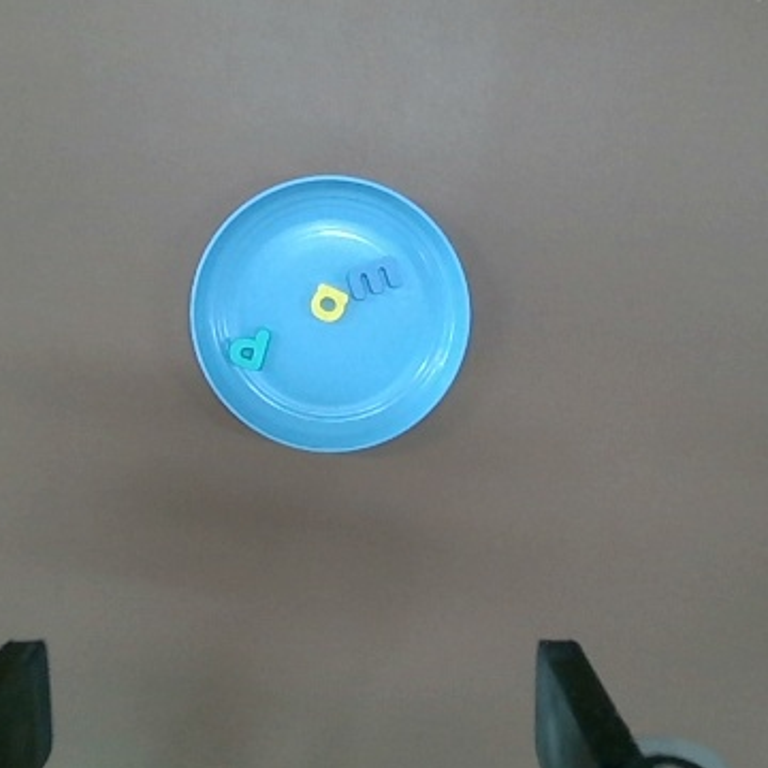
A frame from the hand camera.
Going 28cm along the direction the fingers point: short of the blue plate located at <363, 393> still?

Yes

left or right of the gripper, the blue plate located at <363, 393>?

Right

